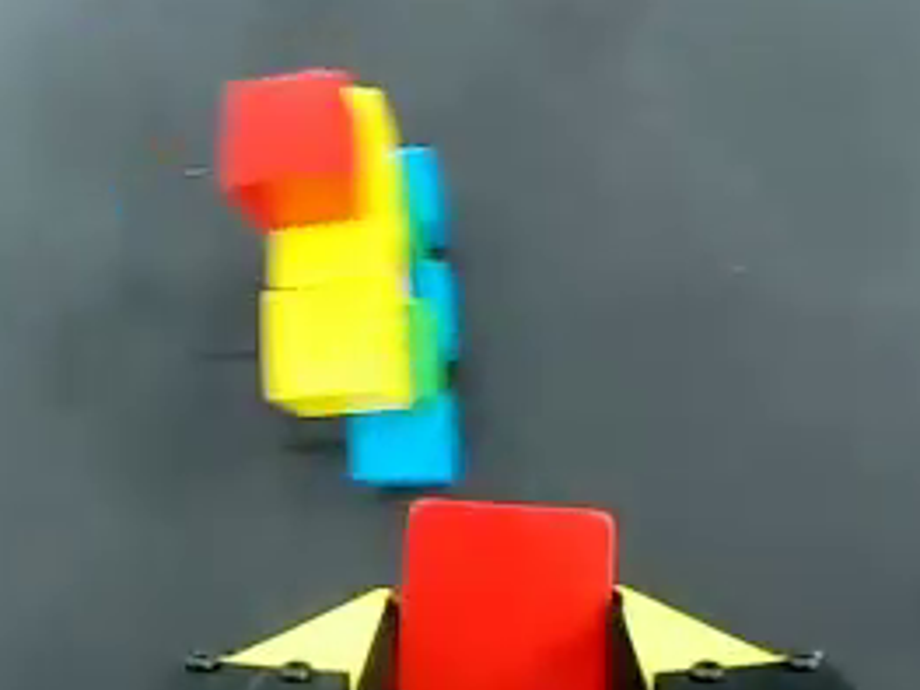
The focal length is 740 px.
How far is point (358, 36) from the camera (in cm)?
32.3
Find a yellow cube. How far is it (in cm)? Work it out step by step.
Position in the image: (337, 341)
Endpoints: (259, 351), (406, 343)
Span in pixels = sqrt((406 - 259)^2 + (351 - 343)^2) = 147 px
True span: about 4.0 cm
Depth = focal length * true span / span in pixels = 740 * 4.0 / 147 = 20.1 cm
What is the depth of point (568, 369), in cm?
27.8
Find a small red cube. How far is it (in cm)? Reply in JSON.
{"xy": [508, 583], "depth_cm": 10.2}
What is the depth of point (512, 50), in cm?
31.8
